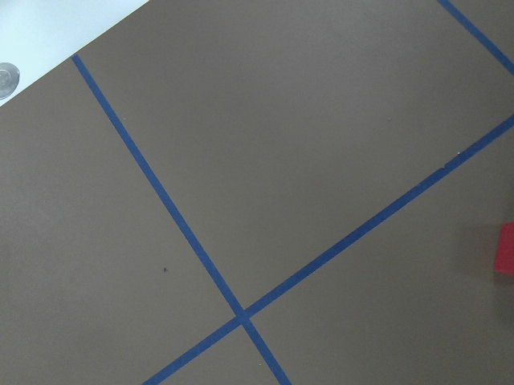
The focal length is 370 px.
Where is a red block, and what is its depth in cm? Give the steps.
Location: (503, 264)
Edge pixels: (503, 224), (503, 273)
Size in the image = 273 - 224 = 49 px
Real size ≈ 4.9 cm
Distance from the camera = focal length × real size / size in the image = 370 × 4.9 / 49 = 37.0 cm
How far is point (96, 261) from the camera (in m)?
0.433
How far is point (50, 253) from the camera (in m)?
0.443
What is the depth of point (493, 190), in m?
0.392
